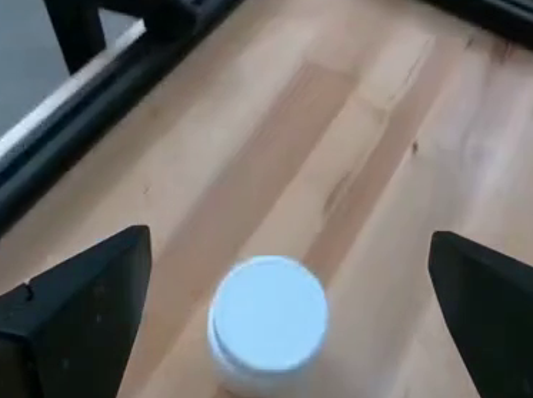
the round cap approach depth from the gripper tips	23 millimetres.
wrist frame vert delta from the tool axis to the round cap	32 millimetres down.
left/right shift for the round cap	6 millimetres left.
